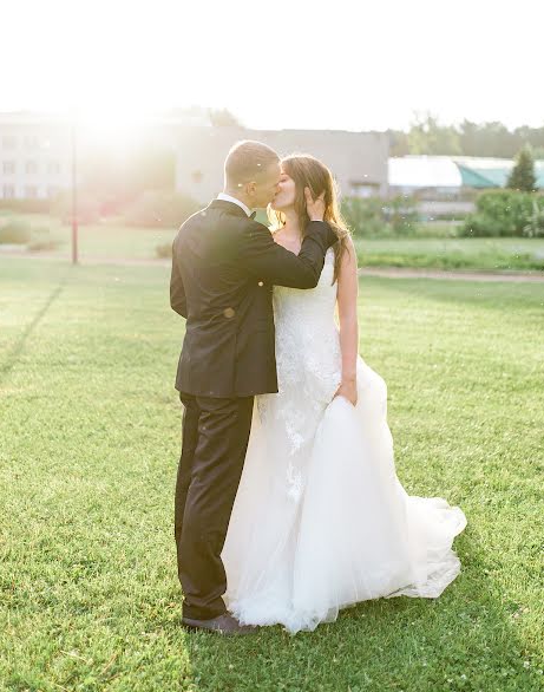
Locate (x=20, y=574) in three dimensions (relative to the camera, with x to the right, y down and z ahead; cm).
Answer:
(-132, 120, 448)

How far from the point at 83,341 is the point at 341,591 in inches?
327

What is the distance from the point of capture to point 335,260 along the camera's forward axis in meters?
3.87

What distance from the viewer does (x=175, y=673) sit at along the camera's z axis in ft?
11.6

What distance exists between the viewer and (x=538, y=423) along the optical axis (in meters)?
7.63

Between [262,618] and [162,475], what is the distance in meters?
2.31

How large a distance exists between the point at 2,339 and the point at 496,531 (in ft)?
27.8

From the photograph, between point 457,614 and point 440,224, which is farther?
point 440,224

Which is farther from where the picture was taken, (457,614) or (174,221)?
(174,221)

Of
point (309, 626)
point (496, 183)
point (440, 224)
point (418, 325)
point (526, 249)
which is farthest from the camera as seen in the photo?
point (496, 183)

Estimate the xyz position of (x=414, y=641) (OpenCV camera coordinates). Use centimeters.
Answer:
(63, 131, 378)

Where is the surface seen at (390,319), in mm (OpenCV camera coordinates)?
(1922, -433, 13870)

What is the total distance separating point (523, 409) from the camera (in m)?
8.13

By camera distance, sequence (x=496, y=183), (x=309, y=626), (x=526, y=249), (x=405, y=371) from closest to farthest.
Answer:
(x=309, y=626) → (x=405, y=371) → (x=526, y=249) → (x=496, y=183)

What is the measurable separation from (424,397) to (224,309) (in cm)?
527

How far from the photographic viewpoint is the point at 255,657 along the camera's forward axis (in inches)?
145

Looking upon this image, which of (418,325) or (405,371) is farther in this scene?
(418,325)

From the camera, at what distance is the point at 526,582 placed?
4419mm

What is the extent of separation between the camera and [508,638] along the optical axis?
3845 millimetres

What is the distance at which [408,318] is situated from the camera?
46.1ft

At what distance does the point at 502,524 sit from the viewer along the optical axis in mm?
5189

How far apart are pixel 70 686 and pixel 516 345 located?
907cm

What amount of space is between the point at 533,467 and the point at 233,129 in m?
37.8
